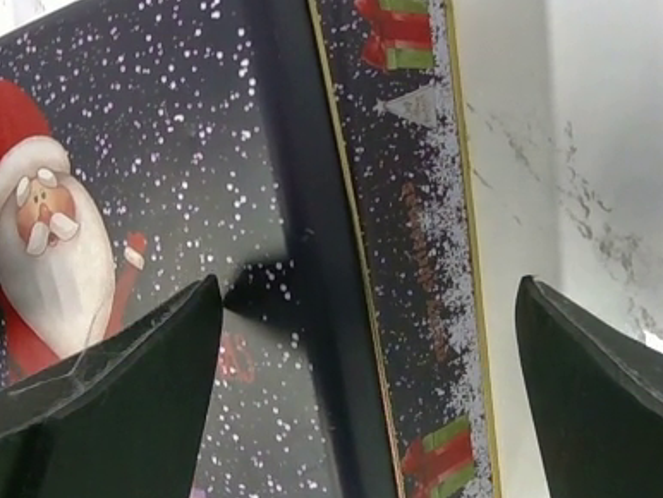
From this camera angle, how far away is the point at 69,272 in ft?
0.650

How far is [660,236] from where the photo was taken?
0.477ft

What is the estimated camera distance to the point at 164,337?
11.4 centimetres

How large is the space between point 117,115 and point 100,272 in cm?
4.5

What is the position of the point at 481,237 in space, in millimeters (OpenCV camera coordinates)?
(41, -3, 183)

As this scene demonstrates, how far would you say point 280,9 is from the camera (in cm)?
13.8

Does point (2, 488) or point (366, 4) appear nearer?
point (2, 488)

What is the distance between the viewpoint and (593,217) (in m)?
0.157

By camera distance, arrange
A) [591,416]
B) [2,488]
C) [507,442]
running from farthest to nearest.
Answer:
[507,442] > [591,416] > [2,488]

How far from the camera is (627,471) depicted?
0.087 metres

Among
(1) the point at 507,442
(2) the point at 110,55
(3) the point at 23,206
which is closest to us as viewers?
(2) the point at 110,55

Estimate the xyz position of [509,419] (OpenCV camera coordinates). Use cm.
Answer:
(4.9, 4.7, 18.5)

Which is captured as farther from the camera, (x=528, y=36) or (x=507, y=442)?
(x=507, y=442)

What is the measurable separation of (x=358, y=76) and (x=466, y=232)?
0.054m

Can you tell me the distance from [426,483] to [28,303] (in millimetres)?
134

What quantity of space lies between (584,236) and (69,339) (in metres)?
0.147

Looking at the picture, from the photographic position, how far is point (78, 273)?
196 millimetres

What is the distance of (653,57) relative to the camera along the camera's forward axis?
0.140 meters

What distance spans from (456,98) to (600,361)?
0.319ft

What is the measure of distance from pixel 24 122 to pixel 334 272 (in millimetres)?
113

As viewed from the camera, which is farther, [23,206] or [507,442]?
[23,206]

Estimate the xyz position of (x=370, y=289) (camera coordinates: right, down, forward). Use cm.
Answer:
(0.9, 0.9, 15.2)

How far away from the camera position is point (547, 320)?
125 mm
